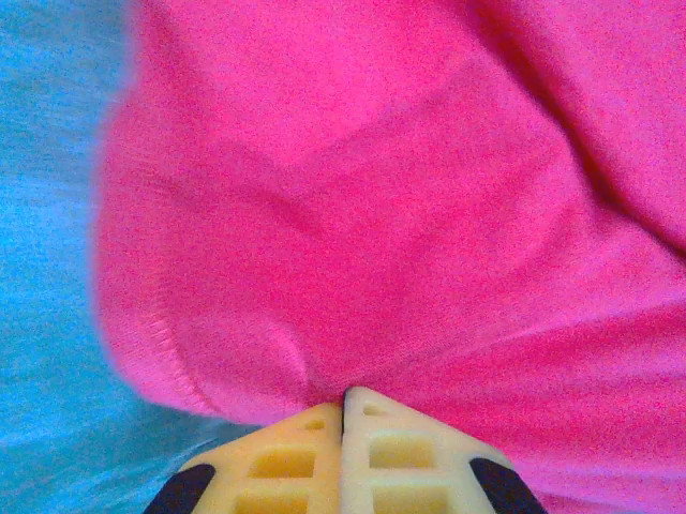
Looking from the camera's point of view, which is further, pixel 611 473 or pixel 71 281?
pixel 611 473

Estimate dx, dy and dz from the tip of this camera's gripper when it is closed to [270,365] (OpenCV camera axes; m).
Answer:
(-0.021, -0.003, 0.029)

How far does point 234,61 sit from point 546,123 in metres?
0.107

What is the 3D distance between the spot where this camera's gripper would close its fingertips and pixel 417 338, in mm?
41

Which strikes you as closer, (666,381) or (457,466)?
(457,466)

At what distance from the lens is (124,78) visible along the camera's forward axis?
0.121 m

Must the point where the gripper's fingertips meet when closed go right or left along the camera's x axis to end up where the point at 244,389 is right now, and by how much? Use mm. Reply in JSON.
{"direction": "left", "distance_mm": 28}

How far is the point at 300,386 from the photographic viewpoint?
0.121 meters

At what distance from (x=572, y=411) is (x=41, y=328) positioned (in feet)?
0.522

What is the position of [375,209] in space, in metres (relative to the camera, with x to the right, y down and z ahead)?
(0.012, -0.016, 0.136)

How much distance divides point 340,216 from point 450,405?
0.220 ft

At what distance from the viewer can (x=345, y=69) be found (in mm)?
135

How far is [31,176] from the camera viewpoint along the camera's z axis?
11.3cm

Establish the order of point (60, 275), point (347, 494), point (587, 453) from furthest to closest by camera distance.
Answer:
point (587, 453)
point (60, 275)
point (347, 494)

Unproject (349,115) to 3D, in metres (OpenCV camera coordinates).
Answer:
(0.004, -0.046, 0.134)

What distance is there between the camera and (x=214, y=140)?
0.126m

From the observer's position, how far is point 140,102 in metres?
0.123

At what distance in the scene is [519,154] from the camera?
144 mm

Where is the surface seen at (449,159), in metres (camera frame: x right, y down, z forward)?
(0.037, -0.033, 0.141)

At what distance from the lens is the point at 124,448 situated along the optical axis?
0.111 meters

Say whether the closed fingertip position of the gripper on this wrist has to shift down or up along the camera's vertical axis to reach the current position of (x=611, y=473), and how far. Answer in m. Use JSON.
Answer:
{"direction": "down", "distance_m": 0.037}

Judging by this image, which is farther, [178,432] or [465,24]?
[465,24]

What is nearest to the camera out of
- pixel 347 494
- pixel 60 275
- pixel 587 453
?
pixel 347 494

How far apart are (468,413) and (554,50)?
0.124 meters

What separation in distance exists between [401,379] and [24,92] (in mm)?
131

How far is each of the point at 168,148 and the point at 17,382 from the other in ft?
0.244

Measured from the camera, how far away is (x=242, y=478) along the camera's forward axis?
0.062m
